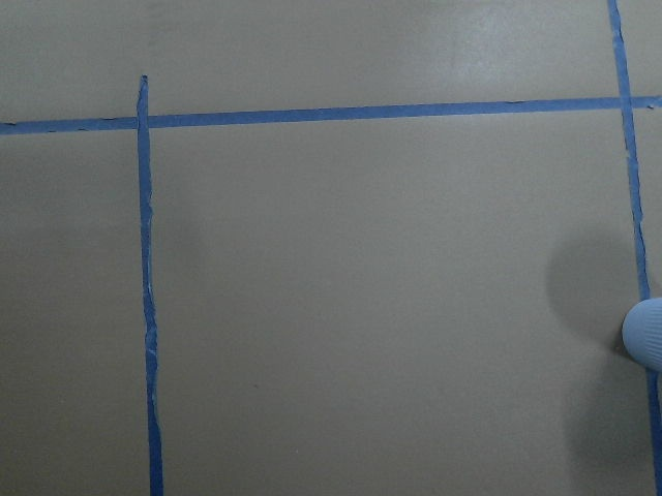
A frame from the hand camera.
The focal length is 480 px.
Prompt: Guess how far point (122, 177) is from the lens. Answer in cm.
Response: 38.1 cm

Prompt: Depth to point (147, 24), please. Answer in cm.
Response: 39.0 cm

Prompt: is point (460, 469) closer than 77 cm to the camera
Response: yes

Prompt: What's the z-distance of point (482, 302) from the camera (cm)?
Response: 38.9 cm

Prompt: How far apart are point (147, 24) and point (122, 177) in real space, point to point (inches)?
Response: 5.0 in

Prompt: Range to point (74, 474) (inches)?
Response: 14.3 in

